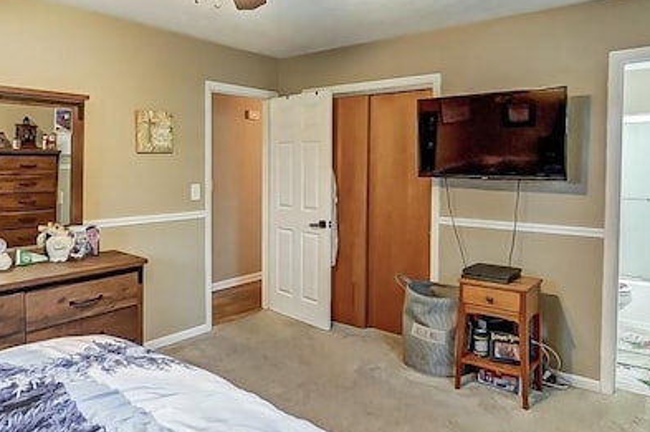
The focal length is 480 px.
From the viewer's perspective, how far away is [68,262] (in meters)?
2.88

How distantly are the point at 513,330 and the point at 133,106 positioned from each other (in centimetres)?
301

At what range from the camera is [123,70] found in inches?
128

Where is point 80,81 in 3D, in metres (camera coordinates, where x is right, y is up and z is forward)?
(-1.65, 0.90, 3.04)

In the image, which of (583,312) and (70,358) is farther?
(583,312)

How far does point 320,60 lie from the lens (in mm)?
4273

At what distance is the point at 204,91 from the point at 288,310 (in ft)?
7.01

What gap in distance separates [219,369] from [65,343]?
1722 mm

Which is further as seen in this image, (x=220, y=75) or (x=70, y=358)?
(x=220, y=75)

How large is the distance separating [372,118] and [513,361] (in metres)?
2.12

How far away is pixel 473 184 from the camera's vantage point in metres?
3.60

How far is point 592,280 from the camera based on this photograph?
3207 millimetres

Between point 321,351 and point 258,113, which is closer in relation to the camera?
point 321,351

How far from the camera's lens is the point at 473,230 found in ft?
11.9

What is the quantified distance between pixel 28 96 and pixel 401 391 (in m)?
2.92

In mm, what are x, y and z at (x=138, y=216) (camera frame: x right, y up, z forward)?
(-1388, 7, 3470)

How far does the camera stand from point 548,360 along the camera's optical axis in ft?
11.2

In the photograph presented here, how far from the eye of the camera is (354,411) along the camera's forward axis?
2.90 metres

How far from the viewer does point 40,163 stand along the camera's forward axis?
287 centimetres

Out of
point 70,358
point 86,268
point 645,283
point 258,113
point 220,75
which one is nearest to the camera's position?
point 70,358

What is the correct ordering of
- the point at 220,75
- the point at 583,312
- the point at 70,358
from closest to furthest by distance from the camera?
the point at 70,358 < the point at 583,312 < the point at 220,75

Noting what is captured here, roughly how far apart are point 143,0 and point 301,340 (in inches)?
109

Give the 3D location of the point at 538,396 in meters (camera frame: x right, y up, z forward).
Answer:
(1.29, -1.08, 3.17)
